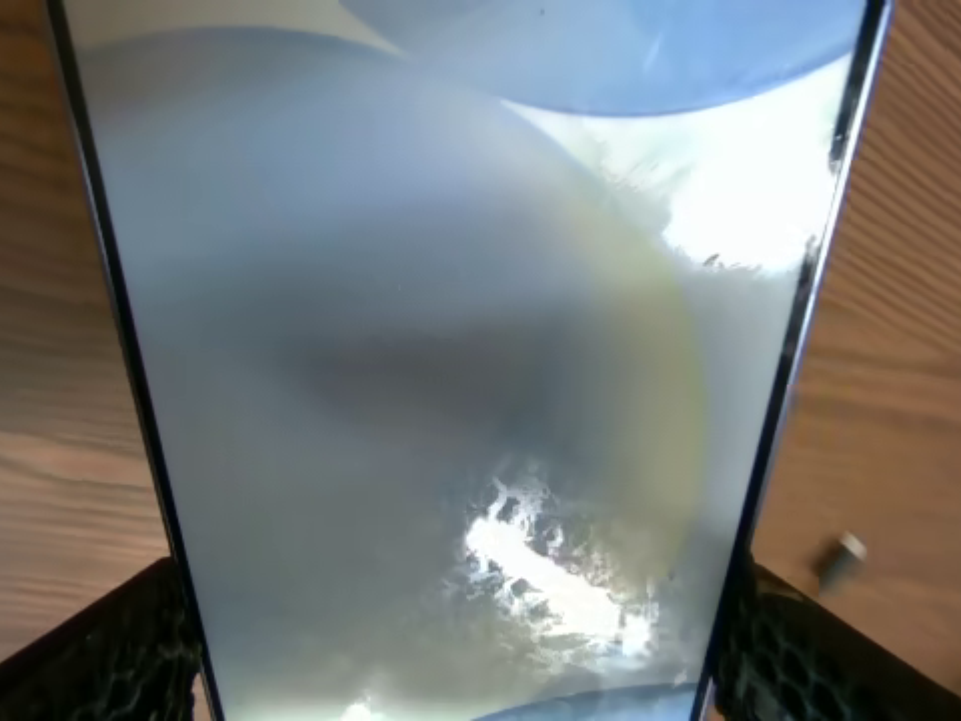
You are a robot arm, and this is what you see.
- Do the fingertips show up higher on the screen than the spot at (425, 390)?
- no
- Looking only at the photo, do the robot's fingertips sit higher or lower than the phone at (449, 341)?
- lower
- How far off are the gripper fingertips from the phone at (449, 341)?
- ~4.3 centimeters
